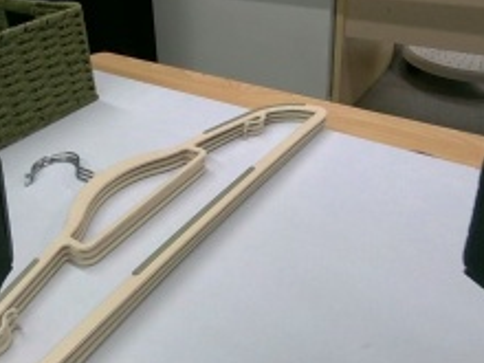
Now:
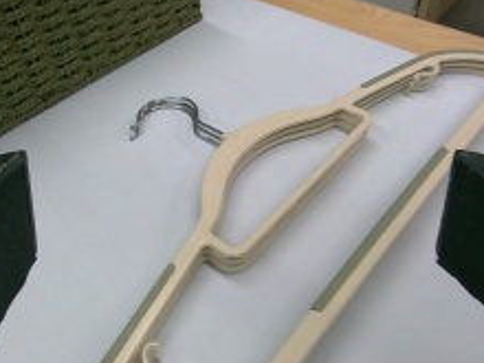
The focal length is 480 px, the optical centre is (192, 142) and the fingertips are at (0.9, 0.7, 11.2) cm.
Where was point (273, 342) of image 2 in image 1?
[106, 303]
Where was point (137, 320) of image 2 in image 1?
[4, 295]
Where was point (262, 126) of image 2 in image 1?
[124, 164]
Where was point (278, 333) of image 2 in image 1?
[110, 297]
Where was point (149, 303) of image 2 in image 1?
[15, 284]
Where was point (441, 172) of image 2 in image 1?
[251, 185]
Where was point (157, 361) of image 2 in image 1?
[19, 328]
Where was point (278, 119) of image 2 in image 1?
[137, 159]
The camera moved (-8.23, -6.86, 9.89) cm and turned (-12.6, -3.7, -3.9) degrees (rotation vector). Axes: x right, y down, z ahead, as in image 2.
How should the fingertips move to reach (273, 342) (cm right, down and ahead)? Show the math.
Same point in image 1: (106, 303)
Lens distortion: small
Without the rotation = (106, 303) rotated by (12.6, 3.7, 3.9) degrees = (134, 186)
Parallax in y = 186 − 342 = -156 px
Pixels from centre = 186 − 142 = 44 px
Depth = (focal length × move down − pixels from centre × move ahead) / parallax = (480 × (-6.86) − 44 × 9.89) / (-156) = (-3292.8 − 435.16) / (-156) = -3727.96 / (-156) = 23.9 cm
Right of the camera = (x − centre x) × depth / focal length = (273 − 192) × 23.9 / 480 = 4.0 cm
Down from the camera = (y − centre y) × depth / focal length = (342 − 142) × 23.9 / 480 = 10.0 cm
From the fingertips = (right, down, depth) − fingertips = (4.0, 10.0, 23.9) − (0.9, 0.7, 11.2) = (3.1, 9.3, 12.7) cm
Between the fingers? no
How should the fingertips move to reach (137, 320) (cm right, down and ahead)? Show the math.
Same point in image 1: (4, 295)
Lens distortion: small
Without the rotation = (4, 295) rotated by (12.6, 3.7, 3.9) degrees = (40, 172)
Parallax in y = 172 − 320 = -148 px
Pixels from centre = 172 − 142 = 30 px
Depth = (focal length × move down − pixels from centre × move ahead) / parallax = (480 × (-6.86) − 30 × 9.89) / (-148) = (-3292.8 − 296.7) / (-148) = -3589.5 / (-148) = 24.3 cm
Right of the camera = (x − centre x) × depth / focal length = (137 − 192) × 24.3 / 480 = -2.8 cm
Down from the camera = (y − centre y) × depth / focal length = (320 − 142) × 24.3 / 480 = 9.0 cm
From the fingertips = (right, down, depth) − fingertips = (-2.8, 9.0, 24.3) − (0.9, 0.7, 11.2) = (-3.7, 8.3, 13.1) cm
Between the fingers? no
